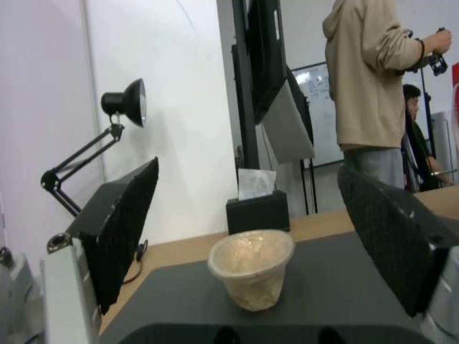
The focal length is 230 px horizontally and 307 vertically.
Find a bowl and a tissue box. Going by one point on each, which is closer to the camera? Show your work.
Bowl: at (249, 261), depth ≈ 47.6 cm
Tissue box: at (267, 211), depth ≈ 74.2 cm
Depths: 47.6 < 74.2
Answer: bowl
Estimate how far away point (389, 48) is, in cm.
106.8
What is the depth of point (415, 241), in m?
0.08
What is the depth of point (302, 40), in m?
3.04
